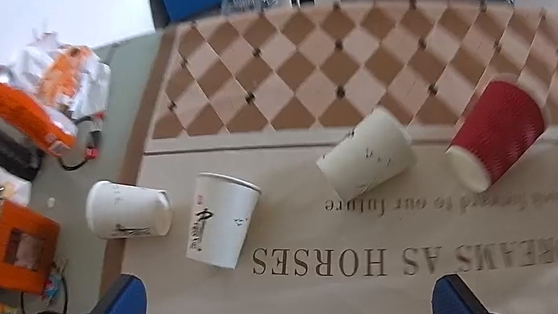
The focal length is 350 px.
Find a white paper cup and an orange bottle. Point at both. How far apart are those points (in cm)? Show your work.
White paper cup: at (223, 201), depth: about 35.2 cm
Orange bottle: at (53, 132), depth: about 46.9 cm
Difference across the image: about 32.7 cm
Depth difference = 46.9 - 35.2 = 11.7 cm
Straight-line distance = sqrt(difference across the image^2 + depth difference^2) = sqrt(32.7^2 + 11.7^2) = 34.7 cm
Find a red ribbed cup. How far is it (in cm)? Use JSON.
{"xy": [503, 124], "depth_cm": 31.3}
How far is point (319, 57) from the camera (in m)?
0.486
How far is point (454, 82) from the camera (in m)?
0.427
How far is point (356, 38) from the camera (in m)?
0.488
